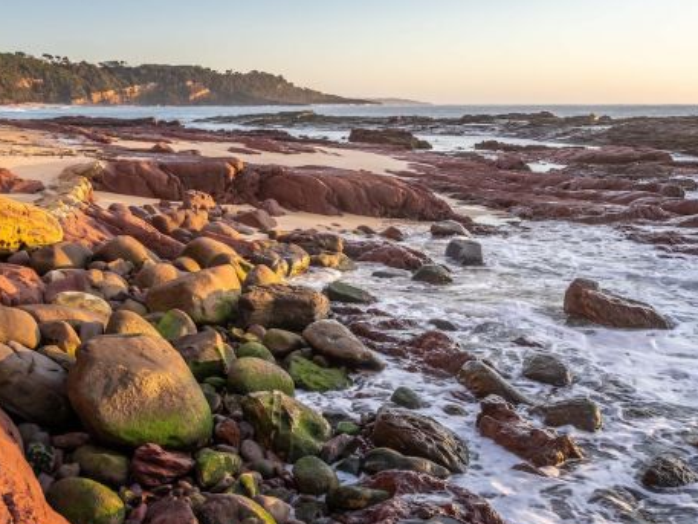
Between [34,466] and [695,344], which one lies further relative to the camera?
[695,344]

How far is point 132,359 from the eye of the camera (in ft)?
12.9

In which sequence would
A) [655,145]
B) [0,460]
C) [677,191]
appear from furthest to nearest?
[655,145]
[677,191]
[0,460]

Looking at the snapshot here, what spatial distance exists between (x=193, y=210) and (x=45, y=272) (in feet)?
17.9

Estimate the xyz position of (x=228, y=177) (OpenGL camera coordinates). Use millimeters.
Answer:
(-2724, 1898, -14819)

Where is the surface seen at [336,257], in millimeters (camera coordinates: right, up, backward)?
(-195, 77, -10243)

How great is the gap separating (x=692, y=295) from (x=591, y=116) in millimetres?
55333

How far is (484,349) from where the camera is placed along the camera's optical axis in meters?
6.79

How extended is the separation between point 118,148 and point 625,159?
20786 millimetres

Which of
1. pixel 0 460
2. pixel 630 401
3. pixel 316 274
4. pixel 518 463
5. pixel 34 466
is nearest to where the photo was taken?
pixel 0 460

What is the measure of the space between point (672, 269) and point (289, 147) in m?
17.6

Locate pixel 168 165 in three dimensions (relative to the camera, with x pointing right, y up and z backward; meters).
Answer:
(-4.07, 2.18, -14.79)

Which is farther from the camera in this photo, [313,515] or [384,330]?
[384,330]

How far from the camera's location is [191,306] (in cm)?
613

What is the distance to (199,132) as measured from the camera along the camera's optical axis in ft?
116

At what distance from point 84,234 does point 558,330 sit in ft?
18.9

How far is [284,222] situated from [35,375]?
31.5 feet

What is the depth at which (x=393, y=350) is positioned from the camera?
21.4ft

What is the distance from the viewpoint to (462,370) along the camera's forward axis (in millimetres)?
5884

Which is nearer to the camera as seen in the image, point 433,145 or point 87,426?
point 87,426

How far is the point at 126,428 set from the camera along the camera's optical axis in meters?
3.71

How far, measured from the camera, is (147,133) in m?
31.3

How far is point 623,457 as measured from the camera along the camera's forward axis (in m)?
4.74
